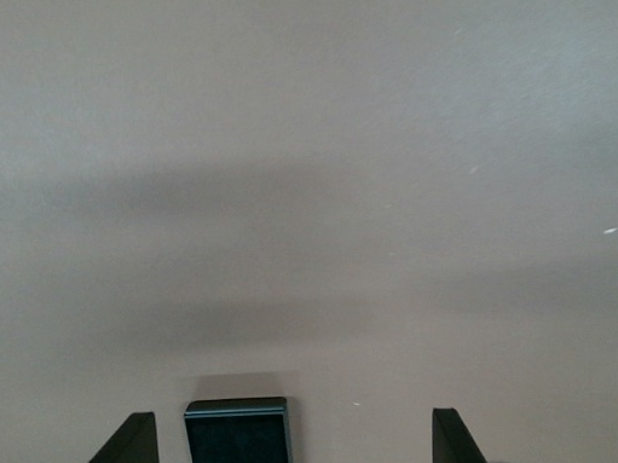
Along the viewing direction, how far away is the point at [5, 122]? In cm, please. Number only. 30.8
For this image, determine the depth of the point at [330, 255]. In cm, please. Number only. 31.1
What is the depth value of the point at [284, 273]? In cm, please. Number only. 31.5
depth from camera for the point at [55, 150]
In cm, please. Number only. 30.9
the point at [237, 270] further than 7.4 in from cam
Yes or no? Yes.
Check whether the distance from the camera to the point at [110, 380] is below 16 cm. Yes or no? No.
